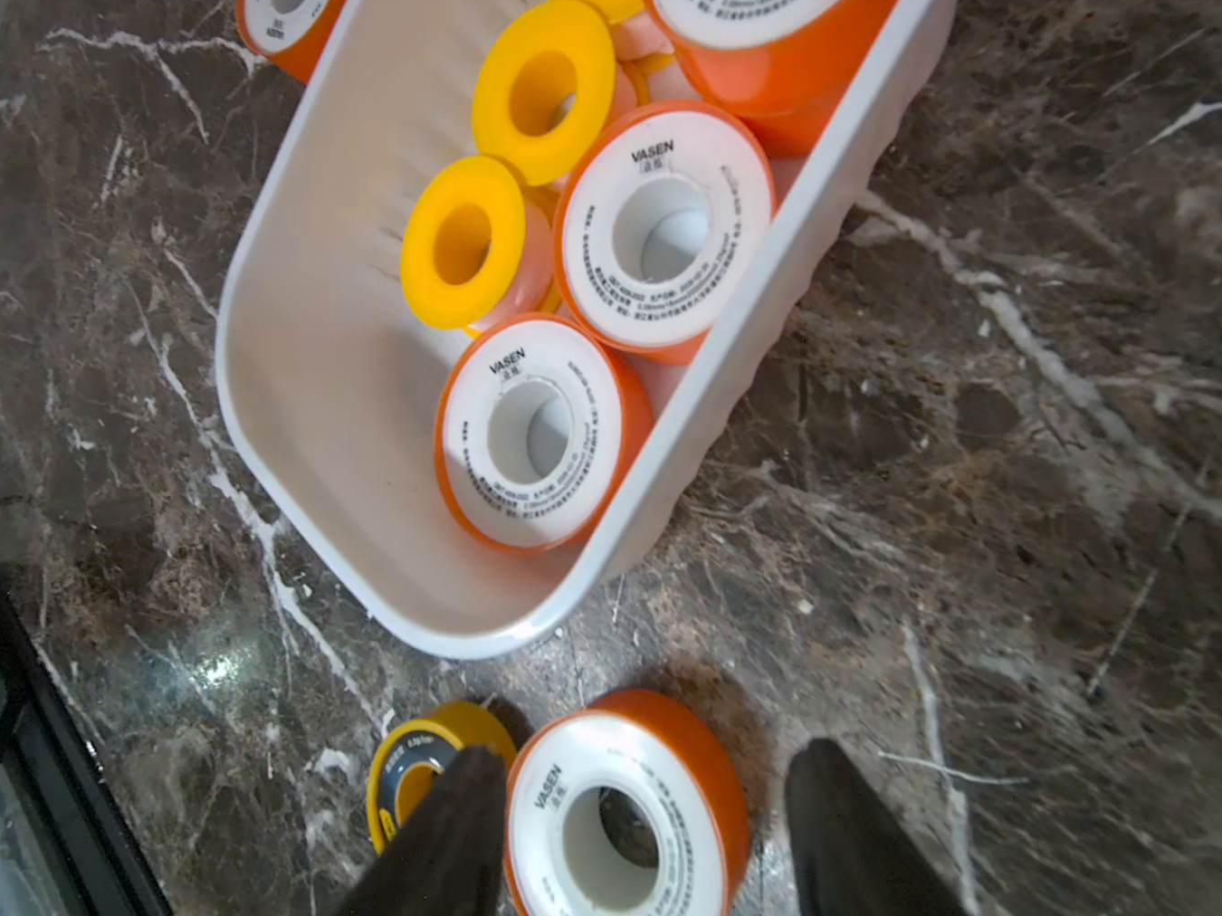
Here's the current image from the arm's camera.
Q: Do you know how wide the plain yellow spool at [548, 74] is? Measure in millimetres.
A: 56 millimetres.
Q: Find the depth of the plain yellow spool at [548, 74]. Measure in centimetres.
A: 20.9 centimetres.
